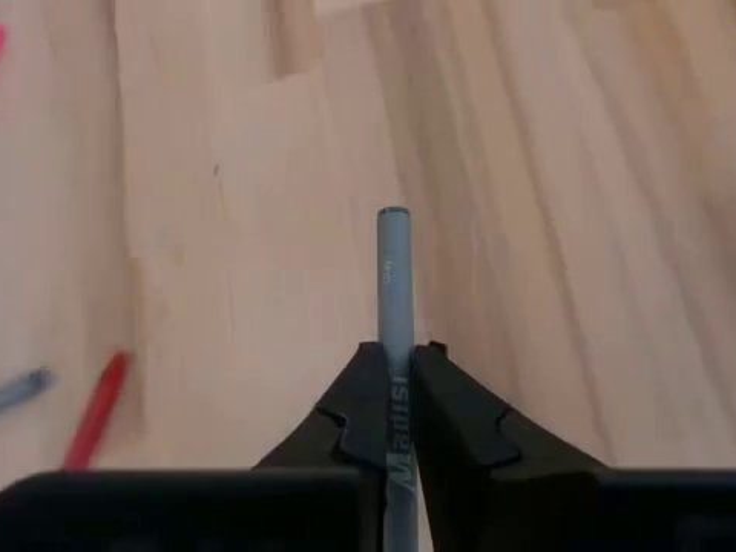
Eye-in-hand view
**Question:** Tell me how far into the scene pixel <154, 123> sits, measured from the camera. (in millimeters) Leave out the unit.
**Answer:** 213

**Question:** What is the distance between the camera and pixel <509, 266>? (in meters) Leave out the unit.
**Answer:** 0.181

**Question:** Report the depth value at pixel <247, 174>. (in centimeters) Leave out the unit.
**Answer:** 20.2

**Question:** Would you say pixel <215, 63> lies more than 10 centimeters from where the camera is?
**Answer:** yes

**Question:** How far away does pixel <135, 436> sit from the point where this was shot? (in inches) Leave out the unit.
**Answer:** 7.2

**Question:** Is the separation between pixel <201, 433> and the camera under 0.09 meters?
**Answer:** no

